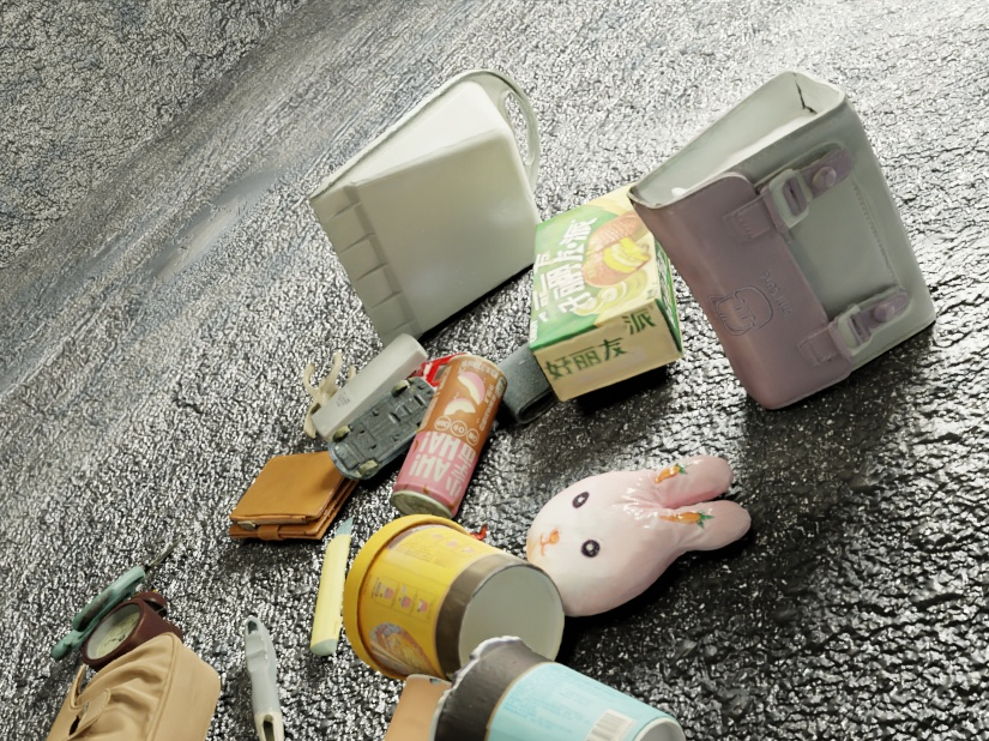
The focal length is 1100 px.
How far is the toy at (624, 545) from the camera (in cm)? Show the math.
Edge pixels: (546, 573), (731, 468)
Actual span ≈ 14.9 cm
Apparent span = √((731 - 546)² + (573 - 468)²) = 213 px
Depth = focal length × actual span / apparent span = 1100 × 14.9 / 213 = 76.9 cm
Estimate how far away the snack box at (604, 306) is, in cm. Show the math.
Edge pixels: (563, 212), (625, 380)
Actual span ≈ 15.9 cm
Apparent span = √((625 - 563)² + (380 - 212)²) = 179 px
Depth = focal length × actual span / apparent span = 1100 × 15.9 / 179 = 97.7 cm
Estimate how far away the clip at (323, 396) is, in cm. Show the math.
Edge pixels: (352, 364), (308, 437)
Actual span ≈ 9.2 cm
Apparent span = √((352 - 308)² + (437 - 364)²) = 85 px
Depth = focal length × actual span / apparent span = 1100 × 9.2 / 85 = 119.1 cm
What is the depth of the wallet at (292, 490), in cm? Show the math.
Edge pixels: (230, 535), (356, 484)
Actual span ≈ 13.3 cm
Apparent span = √((356 - 230)² + (535 - 484)²) = 136 px
Depth = focal length × actual span / apparent span = 1100 × 13.3 / 136 = 107.6 cm
